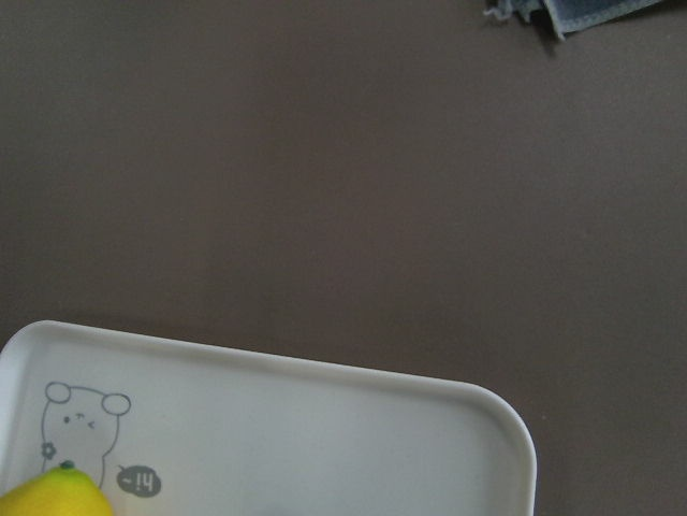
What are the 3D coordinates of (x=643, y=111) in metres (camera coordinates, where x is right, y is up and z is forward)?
(0.150, 0.073, 0.249)

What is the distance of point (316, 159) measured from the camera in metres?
0.287

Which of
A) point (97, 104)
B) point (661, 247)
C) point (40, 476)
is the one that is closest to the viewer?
point (661, 247)

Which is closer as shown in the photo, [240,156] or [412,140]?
[412,140]

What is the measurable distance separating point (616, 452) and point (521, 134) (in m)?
0.161

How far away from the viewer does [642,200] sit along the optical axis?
24.2 centimetres

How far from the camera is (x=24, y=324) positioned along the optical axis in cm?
31.4

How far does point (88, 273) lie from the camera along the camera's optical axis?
0.309 metres

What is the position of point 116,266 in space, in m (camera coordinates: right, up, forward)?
(-0.141, -0.006, 0.306)

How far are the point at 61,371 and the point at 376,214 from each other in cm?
21.1

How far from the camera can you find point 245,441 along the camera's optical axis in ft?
0.871

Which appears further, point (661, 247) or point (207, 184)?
point (207, 184)

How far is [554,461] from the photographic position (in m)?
0.231

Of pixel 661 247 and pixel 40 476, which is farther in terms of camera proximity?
pixel 40 476

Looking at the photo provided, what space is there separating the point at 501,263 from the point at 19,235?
11.98 inches

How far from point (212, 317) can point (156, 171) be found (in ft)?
0.332

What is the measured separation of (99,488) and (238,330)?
0.393 feet

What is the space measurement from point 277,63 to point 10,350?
237 mm

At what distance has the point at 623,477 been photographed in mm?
224

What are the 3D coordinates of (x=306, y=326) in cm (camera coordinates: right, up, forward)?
(-2.1, -3.8, 27.0)

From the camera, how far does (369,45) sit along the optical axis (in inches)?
11.47

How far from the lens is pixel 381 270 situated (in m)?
0.266

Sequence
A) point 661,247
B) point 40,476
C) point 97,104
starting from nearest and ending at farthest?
1. point 661,247
2. point 40,476
3. point 97,104
